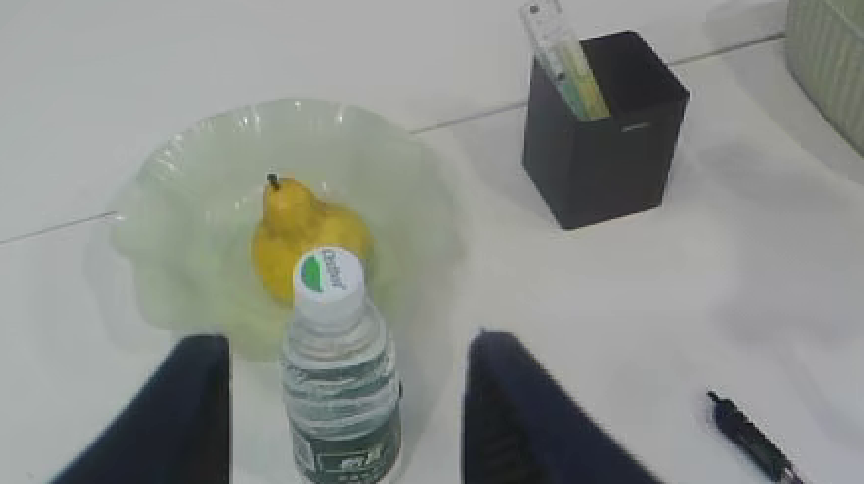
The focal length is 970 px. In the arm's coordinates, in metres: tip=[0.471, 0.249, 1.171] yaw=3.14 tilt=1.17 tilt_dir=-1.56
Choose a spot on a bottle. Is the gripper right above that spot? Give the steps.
Bottle: at (343, 390)
Where the gripper would land: below the image
Offset right in the image ≈ -0.008 m
Offset up in the image ≈ 0.181 m
Image right, in the arm's axes = (cos(yaw), sin(yaw)) = (cos(3.14), sin(3.14)) = (-1.000, 0.002)
Image up, in the arm's axes = (-sin(yaw), cos(yaw)) = (-0.002, -1.000)
Move = offset right × image right + offset up × image up = -0.008 × (-1.000, 0.002) + 0.181 × (-0.002, -1.000) = (0.008, -0.181) m
Target = tip + move = (0.471, 0.249) + (0.008, -0.181) = (0.479, 0.068) m
Distance to move = √(0.008² + (-0.181)²) = 0.181 m
Lined up (within 0.02 m)? 0.181 ≥ 0.02, so no
